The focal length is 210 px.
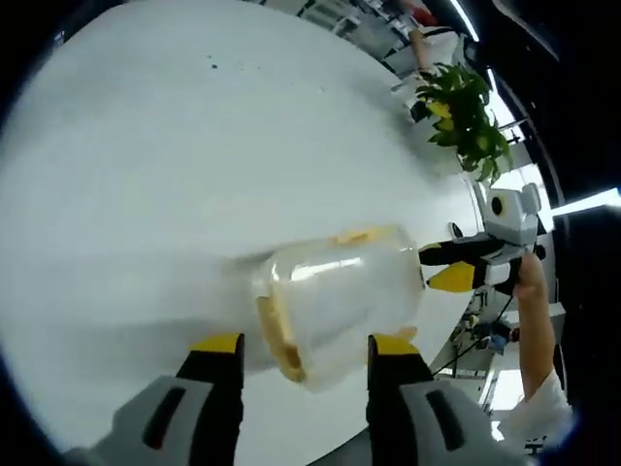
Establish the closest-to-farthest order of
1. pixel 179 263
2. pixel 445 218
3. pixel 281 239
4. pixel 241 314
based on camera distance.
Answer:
pixel 179 263
pixel 241 314
pixel 281 239
pixel 445 218

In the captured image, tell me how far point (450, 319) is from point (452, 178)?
66.8 cm

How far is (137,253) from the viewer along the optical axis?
128mm

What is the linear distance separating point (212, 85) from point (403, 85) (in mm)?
673

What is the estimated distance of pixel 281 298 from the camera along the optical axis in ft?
0.381

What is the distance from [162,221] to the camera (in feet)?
0.479

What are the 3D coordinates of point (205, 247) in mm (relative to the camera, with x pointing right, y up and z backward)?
(-89, -5, -165)

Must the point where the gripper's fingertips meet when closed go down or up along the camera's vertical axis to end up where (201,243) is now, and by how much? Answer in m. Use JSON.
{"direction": "up", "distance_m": 0.048}

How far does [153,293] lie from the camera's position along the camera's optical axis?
13.1cm

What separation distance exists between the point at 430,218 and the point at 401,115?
0.383 meters

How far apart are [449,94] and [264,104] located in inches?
18.45

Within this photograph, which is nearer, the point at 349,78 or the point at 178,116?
the point at 178,116

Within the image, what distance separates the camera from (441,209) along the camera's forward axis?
1.702 feet

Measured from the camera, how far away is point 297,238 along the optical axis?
0.717 ft

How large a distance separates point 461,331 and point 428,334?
9.058 ft

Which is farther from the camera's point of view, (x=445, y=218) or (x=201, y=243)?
(x=445, y=218)

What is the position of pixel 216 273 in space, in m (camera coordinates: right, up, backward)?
(-0.078, -0.028, -0.166)

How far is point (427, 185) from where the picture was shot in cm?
48.4

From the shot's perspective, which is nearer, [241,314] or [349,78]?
[241,314]

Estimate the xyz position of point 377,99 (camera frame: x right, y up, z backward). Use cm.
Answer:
(20.7, 40.9, -46.2)

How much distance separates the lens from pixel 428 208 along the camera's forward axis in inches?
17.68

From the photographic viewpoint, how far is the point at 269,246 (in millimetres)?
199

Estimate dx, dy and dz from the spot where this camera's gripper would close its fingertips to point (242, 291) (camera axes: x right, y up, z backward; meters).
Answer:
(-0.056, 0.005, -0.051)

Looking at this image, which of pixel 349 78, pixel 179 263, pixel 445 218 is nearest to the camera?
pixel 179 263

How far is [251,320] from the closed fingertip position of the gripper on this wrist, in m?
0.072

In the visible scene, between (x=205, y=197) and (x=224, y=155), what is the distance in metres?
0.053

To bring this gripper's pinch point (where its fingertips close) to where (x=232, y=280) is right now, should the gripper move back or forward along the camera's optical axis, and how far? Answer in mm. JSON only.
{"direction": "forward", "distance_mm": 48}
